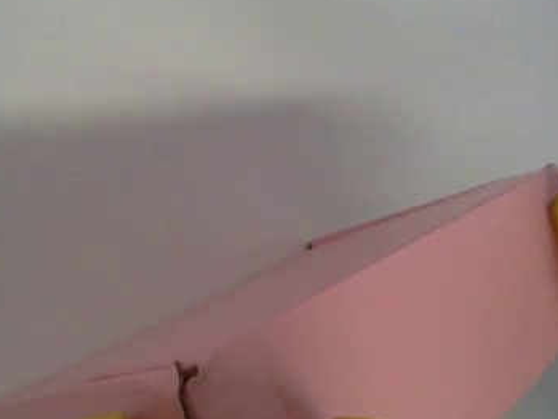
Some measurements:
**Question:** When you look at this photo, can you tell me which of the two, the surface at (482, 274) or the surface at (520, 213), is positioned farther away from the camera that took it?
**Answer:** surface at (520, 213)

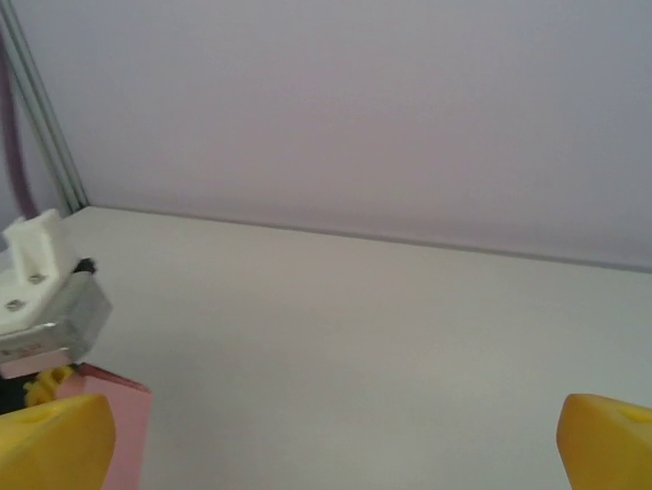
**Question:** When you look at this photo, can you tell me which of the two, the surface at (122, 36) or the surface at (637, 229), is positioned farther away from the camera that took it?
**Answer:** surface at (122, 36)

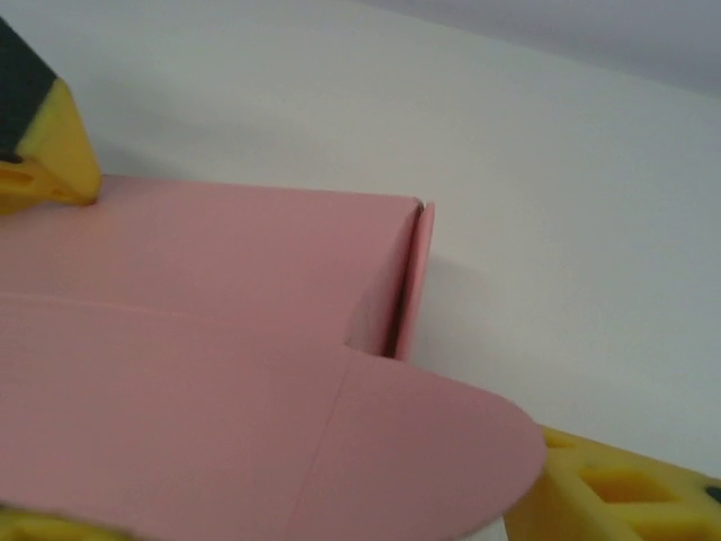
**Question:** When you look at this photo, can you tell me which of the two, the surface at (415, 95) or the surface at (561, 390), is positioned farther away from the camera that took it?
**Answer:** surface at (415, 95)

